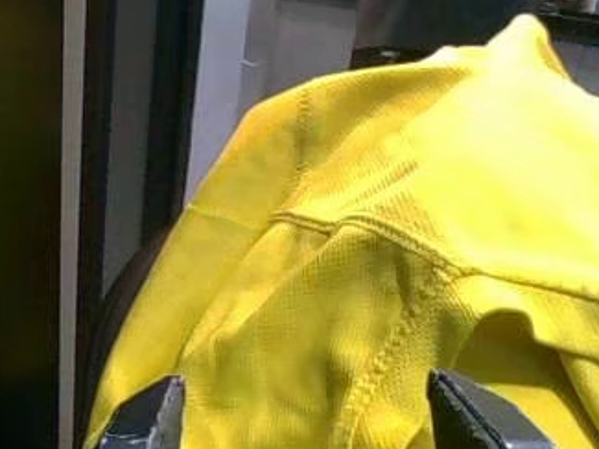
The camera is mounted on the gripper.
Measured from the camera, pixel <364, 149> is 0.279 m away.
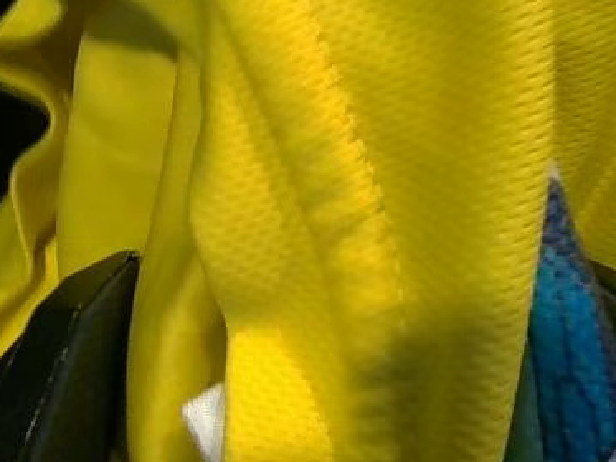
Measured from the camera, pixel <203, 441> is 0.078 m away.
